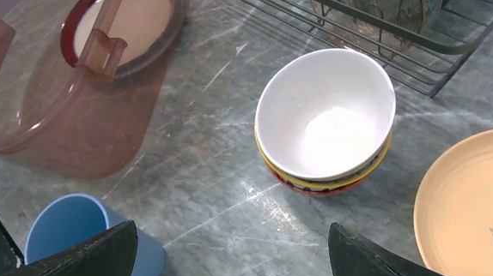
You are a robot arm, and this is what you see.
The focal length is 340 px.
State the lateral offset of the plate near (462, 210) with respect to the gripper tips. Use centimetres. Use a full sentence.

Lining my fingers up with the plate near (462, 210) takes a sideways move of 22 centimetres to the right.

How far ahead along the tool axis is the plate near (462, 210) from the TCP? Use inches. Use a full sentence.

The gripper's remaining advance to be level with the plate near (462, 210) is 5 inches.

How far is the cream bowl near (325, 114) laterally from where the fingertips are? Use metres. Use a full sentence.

To line the gripper up with the cream bowl near (325, 114), it needs to move 0.08 metres to the right.

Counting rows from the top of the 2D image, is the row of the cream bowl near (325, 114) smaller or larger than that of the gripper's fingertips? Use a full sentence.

The row number is smaller for the cream bowl near (325, 114).

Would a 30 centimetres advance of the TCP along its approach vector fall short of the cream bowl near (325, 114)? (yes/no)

no

